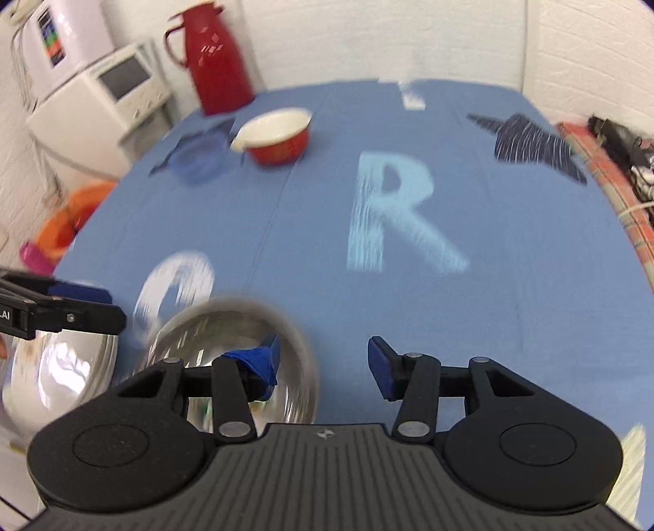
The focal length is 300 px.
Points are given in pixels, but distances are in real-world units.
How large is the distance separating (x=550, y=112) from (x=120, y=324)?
37.71 inches

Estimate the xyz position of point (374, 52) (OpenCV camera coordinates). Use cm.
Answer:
(10.9, -49.9, 57.8)

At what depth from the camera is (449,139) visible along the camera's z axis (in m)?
0.403

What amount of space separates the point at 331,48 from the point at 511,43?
0.436 meters

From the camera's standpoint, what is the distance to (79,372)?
0.739 feet

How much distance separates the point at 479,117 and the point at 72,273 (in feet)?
2.409

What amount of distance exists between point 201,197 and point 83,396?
307mm

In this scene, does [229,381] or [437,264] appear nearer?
[229,381]

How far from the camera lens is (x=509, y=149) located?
1.217 ft

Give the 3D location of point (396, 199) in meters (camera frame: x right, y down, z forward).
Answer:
(0.078, -0.075, 0.331)

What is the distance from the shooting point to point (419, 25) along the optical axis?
19.70 inches

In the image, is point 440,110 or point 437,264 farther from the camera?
point 440,110

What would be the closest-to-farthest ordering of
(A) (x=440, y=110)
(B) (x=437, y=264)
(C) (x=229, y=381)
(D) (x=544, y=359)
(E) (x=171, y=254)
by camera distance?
(C) (x=229, y=381) → (D) (x=544, y=359) → (B) (x=437, y=264) → (E) (x=171, y=254) → (A) (x=440, y=110)

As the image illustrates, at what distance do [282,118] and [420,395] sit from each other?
44.6 centimetres

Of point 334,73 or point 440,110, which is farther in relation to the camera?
point 334,73

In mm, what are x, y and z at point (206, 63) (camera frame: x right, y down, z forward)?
(-276, -460, 542)

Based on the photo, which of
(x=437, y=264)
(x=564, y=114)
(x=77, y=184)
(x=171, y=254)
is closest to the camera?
(x=437, y=264)

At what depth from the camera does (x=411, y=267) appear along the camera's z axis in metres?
0.269

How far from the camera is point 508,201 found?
11.94 inches

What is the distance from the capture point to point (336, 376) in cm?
21.8

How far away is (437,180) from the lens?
34.4 centimetres

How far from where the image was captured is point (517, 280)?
24.0cm

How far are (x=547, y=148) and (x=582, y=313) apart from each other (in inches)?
12.08
